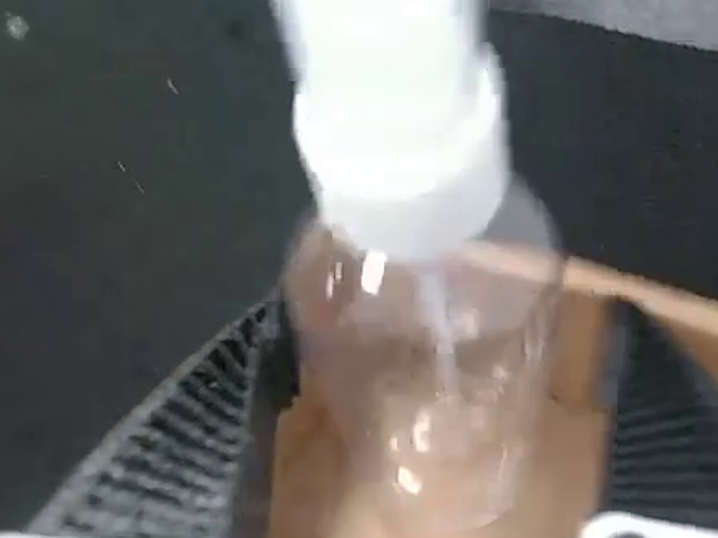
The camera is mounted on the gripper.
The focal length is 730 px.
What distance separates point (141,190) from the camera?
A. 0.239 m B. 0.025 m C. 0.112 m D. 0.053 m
A
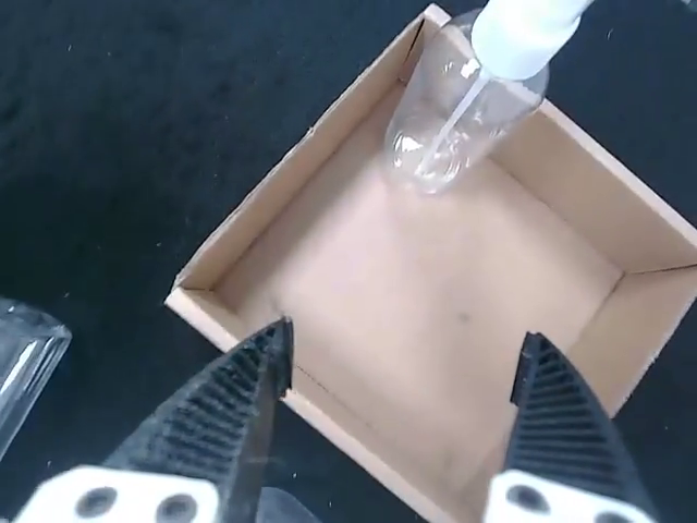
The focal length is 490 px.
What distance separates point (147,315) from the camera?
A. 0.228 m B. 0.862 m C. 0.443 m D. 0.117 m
A
